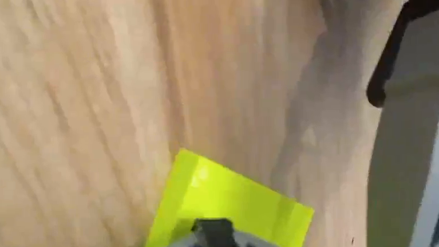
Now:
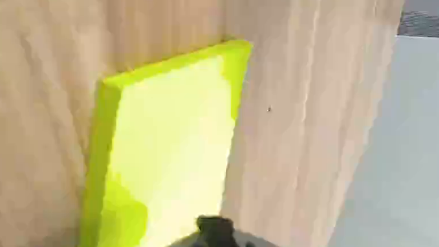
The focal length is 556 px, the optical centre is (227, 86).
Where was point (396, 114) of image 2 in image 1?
out of view
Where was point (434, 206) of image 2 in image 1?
out of view
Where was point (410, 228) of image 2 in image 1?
out of view
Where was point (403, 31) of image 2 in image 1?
out of view
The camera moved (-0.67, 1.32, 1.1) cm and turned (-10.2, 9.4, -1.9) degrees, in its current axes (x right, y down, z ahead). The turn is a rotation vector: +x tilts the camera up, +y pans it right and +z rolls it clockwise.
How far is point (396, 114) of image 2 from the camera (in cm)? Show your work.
Match in image 1: out of view, so can't triangulate
Estimated depth ≈ 251.0 cm
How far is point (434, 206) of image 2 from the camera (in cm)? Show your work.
Match in image 1: out of view, so can't triangulate
Estimated depth ≈ 264.7 cm
